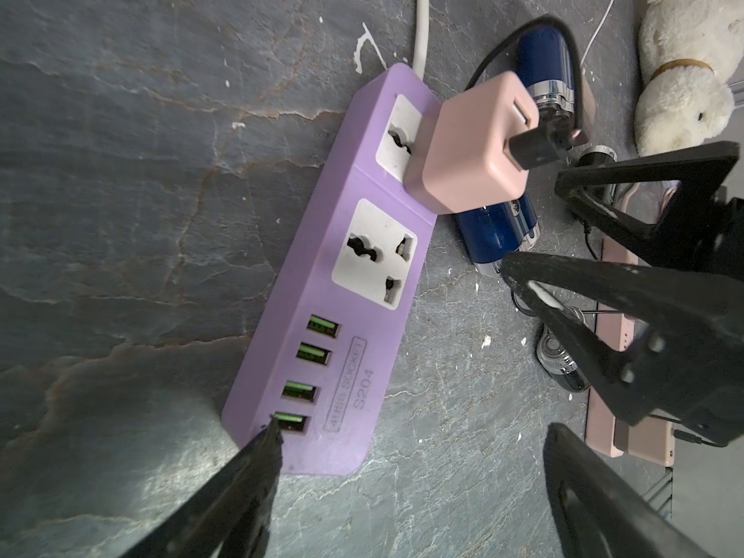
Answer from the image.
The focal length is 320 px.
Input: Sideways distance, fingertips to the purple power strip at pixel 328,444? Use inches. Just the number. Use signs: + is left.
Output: 1.2
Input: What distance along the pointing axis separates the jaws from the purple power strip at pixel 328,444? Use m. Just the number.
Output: 0.013
